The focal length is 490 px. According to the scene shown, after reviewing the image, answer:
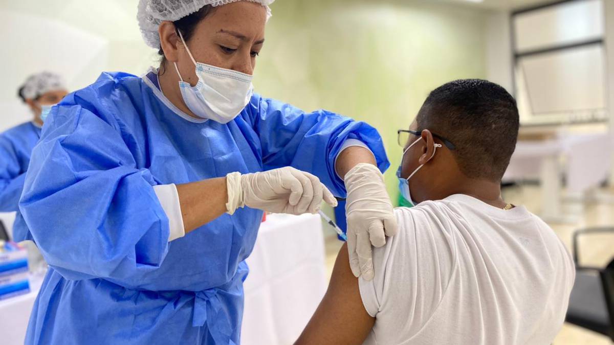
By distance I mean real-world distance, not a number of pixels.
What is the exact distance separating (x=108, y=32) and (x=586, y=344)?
131 inches

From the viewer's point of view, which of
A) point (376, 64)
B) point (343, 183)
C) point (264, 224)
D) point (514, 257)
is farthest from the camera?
point (376, 64)

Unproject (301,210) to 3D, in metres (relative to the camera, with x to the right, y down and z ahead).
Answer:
(-0.01, 0.07, 0.93)

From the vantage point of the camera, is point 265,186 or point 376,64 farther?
point 376,64

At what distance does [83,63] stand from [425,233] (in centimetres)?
301

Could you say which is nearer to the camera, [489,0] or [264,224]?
[264,224]

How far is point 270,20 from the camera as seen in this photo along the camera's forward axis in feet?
9.46

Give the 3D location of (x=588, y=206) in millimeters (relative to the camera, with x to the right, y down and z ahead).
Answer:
(3469, 422, 5984)

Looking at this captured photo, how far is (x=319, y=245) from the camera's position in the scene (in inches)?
85.0

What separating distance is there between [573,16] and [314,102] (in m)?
6.01

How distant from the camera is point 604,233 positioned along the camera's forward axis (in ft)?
15.3

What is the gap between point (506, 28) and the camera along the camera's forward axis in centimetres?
787

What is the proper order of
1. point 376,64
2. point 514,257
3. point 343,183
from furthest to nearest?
point 376,64, point 343,183, point 514,257

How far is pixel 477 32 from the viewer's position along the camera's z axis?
725 centimetres

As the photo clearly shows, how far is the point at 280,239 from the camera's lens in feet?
6.42

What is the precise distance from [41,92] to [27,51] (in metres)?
0.79

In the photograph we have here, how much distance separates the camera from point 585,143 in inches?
209

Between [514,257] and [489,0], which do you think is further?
[489,0]

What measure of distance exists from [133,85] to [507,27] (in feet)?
26.5

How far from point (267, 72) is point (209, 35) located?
2066 millimetres

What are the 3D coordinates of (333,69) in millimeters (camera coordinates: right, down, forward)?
(194, -757, 3578)

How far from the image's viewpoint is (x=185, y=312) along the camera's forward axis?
951 mm

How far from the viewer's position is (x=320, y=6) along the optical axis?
3547 millimetres
